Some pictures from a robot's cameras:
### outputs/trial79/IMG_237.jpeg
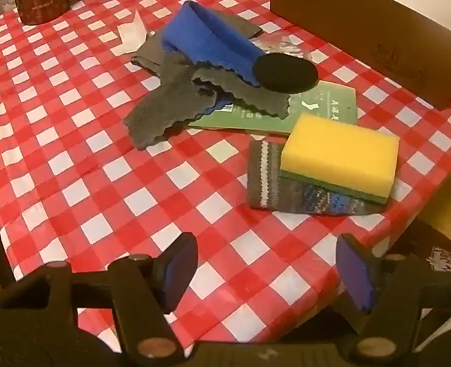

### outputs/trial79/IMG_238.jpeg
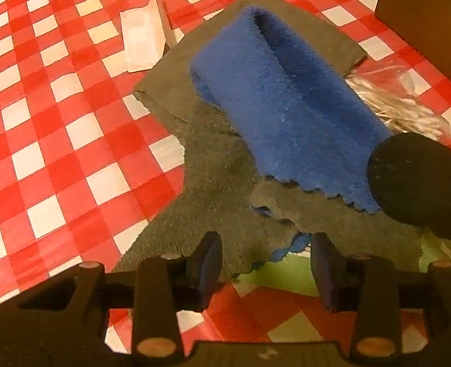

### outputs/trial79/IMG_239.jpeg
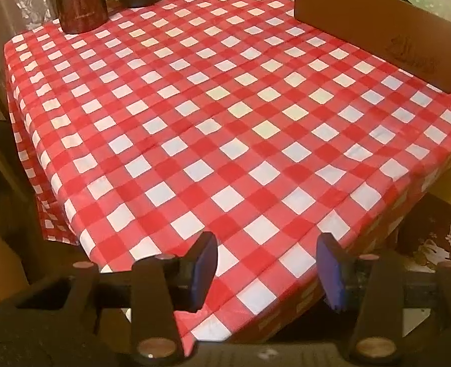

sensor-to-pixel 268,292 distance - 34.7 cm
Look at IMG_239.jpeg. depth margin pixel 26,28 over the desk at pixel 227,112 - 92.8 cm
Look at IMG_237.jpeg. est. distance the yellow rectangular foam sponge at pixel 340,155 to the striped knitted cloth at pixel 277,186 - 6.8 cm
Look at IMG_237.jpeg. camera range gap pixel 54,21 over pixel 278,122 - 19.4 cm
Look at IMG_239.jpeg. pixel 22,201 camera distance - 133.5 cm
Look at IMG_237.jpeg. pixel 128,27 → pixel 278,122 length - 33.6 cm
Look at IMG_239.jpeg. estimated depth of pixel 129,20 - 73.7 cm
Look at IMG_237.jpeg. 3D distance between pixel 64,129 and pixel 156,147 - 13.6 cm
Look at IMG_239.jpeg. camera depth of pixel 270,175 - 44.0 cm
